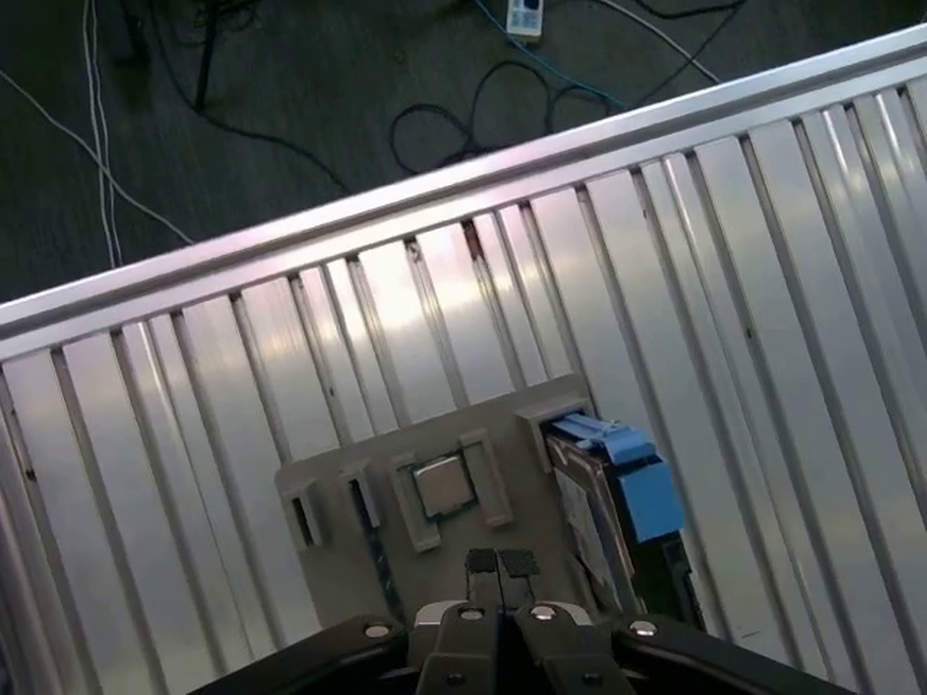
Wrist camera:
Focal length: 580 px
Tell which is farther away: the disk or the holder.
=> the holder
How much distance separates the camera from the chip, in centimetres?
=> approx. 35.7 cm
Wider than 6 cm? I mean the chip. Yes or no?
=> no
